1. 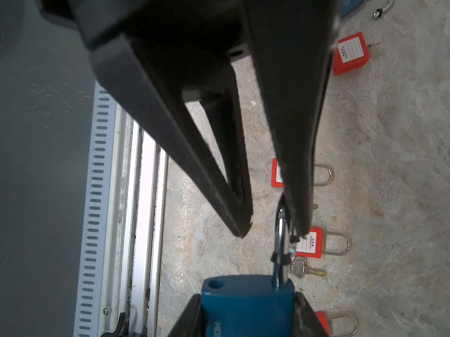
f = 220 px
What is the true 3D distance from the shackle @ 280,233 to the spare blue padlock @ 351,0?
Looks like 0.376 m.

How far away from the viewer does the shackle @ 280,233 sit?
It's roughly 0.086 m from the lens.

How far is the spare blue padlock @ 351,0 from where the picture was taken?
The camera is 0.315 m from the spare blue padlock @ 351,0.

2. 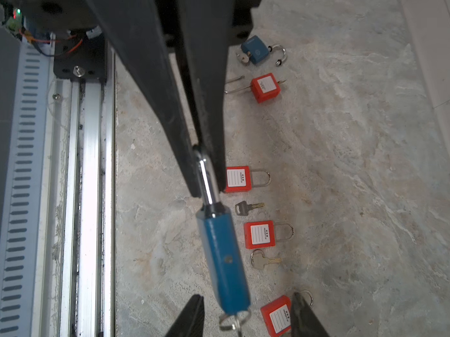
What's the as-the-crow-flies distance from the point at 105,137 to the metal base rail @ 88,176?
Close to 0.063 m.

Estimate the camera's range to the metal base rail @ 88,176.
Depth: 0.340 m.

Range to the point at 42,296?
The camera is 0.287 m from the point at 42,296.

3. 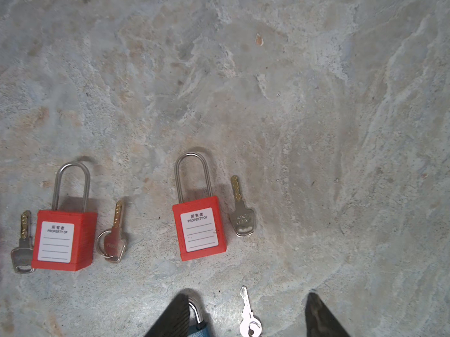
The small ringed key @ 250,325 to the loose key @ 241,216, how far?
Around 0.092 m.

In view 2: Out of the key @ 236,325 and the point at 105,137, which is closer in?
The key @ 236,325 is closest.

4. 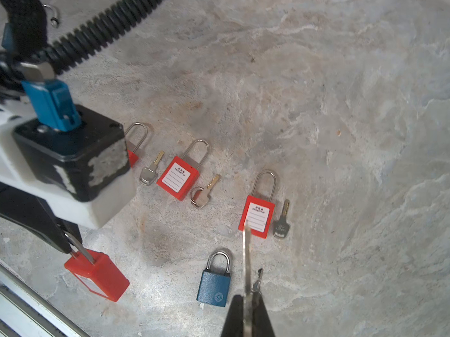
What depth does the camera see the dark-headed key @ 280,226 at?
Maybe 0.294 m.

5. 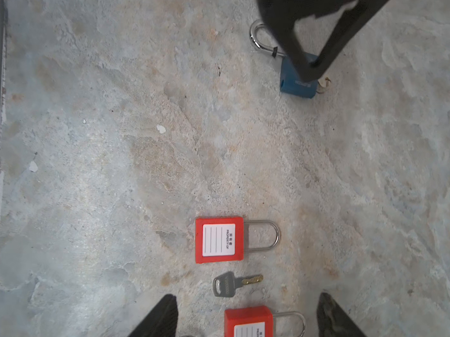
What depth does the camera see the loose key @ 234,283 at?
I'd estimate 0.215 m.

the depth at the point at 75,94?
Its depth is about 0.215 m.

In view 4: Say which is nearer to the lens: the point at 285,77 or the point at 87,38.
It's the point at 87,38.

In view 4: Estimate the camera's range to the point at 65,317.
Depth: 0.284 m.

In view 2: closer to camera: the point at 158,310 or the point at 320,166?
The point at 158,310 is closer.

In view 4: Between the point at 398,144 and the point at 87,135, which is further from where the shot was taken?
The point at 398,144, by depth.

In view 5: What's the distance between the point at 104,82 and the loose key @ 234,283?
Just about 0.224 m.

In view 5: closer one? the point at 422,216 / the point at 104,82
Looks like the point at 104,82.

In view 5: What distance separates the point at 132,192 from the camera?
About 0.212 m.

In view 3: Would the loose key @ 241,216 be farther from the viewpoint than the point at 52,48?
No.

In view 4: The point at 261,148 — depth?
Looks like 0.327 m.

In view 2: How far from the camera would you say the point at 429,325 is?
Looks like 0.360 m.

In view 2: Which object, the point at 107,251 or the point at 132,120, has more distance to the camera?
The point at 132,120 lies farther out.

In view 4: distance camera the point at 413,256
Maybe 0.275 m.

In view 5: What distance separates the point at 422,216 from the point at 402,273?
Somewhere around 0.077 m.

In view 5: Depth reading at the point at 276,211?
It's roughly 0.232 m from the lens.

